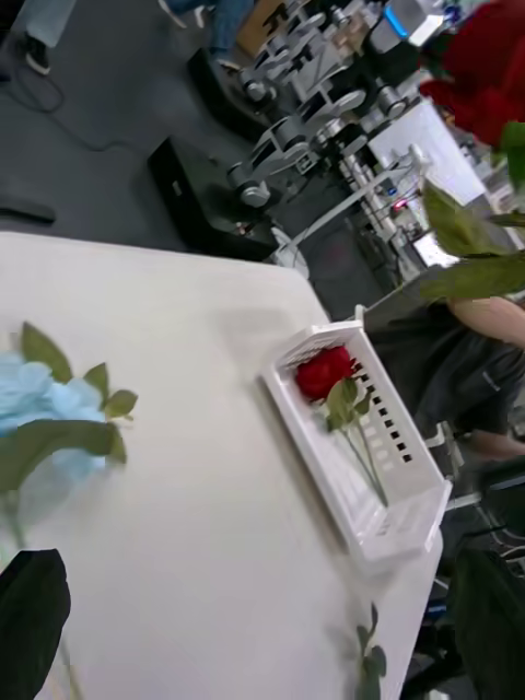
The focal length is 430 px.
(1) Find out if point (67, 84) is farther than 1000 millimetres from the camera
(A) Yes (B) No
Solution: A
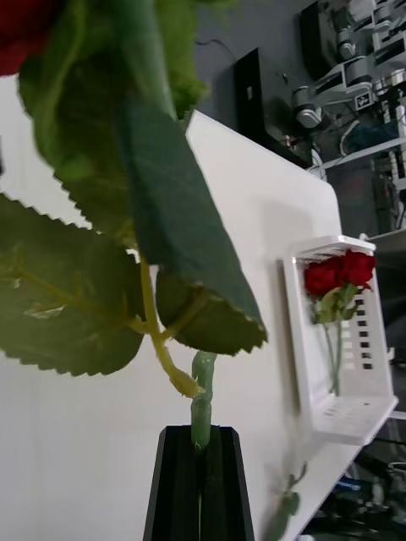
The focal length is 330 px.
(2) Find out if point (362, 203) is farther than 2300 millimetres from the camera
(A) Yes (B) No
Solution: A
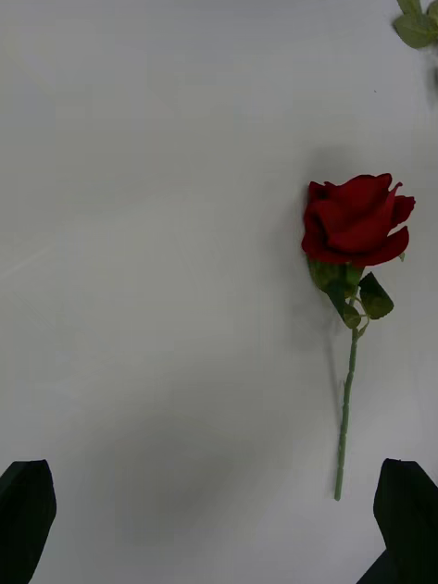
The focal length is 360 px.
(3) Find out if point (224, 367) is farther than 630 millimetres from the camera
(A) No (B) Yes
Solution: A
